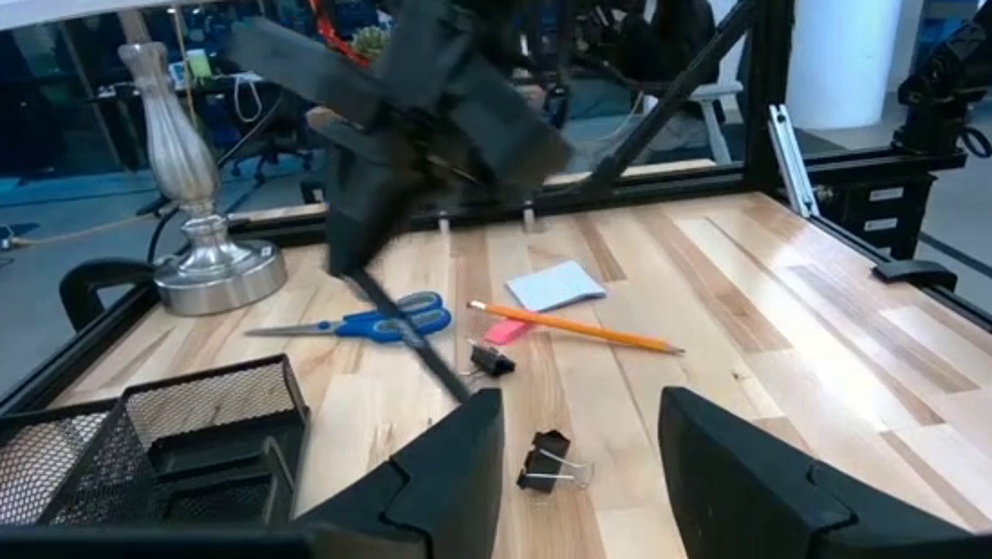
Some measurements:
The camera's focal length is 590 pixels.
Input: Would the organizer at pixel (x=179, y=454) have to move leftward in the picture to reach its centre?
Output: no
Input: Which direction, left or right, do you sweep the blue-handled scissors at pixel (x=365, y=324) to get it farther from the gripper, as the camera sees it?
Output: left
